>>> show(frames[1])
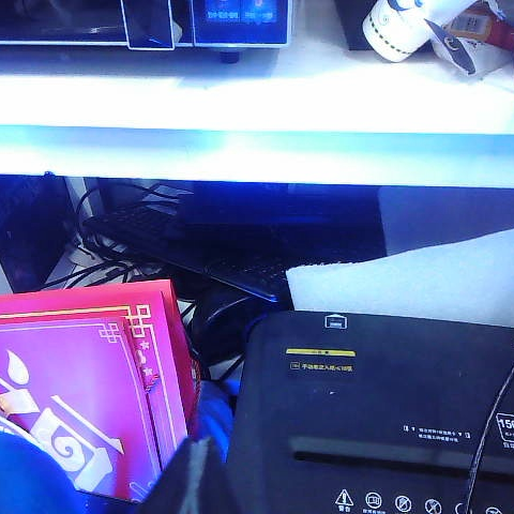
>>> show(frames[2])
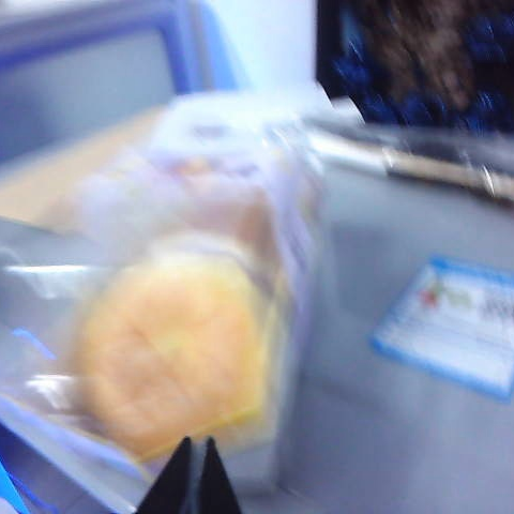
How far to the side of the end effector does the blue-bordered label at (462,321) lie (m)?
0.087 to the right
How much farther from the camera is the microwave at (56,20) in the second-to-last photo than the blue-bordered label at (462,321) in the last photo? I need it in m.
0.249
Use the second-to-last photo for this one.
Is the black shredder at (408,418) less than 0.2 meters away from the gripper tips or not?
no
